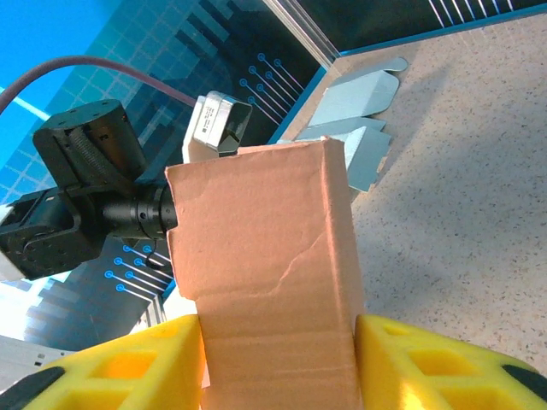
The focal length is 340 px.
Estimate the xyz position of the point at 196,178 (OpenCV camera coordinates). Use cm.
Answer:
(-2.1, -0.8, 8.7)

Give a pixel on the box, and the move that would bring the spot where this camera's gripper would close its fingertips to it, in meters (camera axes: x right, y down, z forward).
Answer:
(266, 257), offset (-0.004, -0.022, -0.007)

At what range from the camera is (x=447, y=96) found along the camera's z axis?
0.451 m

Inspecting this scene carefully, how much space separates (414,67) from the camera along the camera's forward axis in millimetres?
542

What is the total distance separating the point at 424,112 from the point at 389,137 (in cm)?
5.7

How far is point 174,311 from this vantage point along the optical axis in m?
0.701

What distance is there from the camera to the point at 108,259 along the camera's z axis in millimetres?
740

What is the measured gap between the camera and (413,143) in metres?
0.452

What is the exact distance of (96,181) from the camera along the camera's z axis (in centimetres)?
27.1

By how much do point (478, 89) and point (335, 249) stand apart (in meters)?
0.443

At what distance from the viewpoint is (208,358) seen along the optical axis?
3.56 inches

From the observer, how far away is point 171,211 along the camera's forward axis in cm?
27.9

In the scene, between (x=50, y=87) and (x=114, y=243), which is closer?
(x=50, y=87)

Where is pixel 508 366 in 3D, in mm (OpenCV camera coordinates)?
(44, 30, 62)

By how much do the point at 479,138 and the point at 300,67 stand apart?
21.41 inches

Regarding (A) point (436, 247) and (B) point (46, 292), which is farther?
(B) point (46, 292)

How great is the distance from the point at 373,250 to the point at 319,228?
0.343 meters

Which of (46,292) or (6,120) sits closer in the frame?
(6,120)
